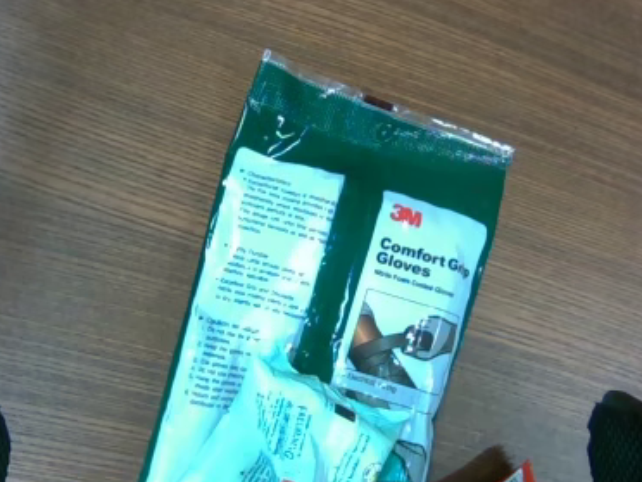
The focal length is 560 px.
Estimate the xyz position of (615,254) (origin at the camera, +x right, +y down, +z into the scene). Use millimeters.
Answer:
(159, 7, 308)

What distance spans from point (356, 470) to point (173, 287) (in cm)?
11.1

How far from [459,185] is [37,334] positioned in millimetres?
207

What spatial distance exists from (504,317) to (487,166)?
77mm

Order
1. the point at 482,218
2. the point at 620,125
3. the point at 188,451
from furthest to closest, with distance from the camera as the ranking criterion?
the point at 620,125, the point at 482,218, the point at 188,451

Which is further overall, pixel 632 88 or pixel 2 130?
pixel 632 88

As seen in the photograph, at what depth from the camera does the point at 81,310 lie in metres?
0.244

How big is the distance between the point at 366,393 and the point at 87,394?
0.124 metres

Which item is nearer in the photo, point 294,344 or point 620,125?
point 294,344

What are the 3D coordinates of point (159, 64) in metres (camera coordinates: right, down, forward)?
(-0.076, -0.082, 0.258)

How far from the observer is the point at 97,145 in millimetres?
249

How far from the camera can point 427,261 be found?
0.868 ft

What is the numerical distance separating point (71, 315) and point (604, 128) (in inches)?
11.43

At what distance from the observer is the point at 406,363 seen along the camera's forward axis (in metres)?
0.260

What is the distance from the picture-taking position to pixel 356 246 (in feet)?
0.847

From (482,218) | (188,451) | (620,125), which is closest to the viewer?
(188,451)

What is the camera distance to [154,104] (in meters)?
0.256

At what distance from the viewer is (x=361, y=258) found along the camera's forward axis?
10.17 inches

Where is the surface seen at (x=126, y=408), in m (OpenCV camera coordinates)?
(-0.086, 0.074, 0.246)

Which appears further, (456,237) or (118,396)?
(456,237)

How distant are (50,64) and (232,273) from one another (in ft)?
0.411

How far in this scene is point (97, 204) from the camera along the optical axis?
0.248 meters

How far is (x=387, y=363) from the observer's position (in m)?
0.258
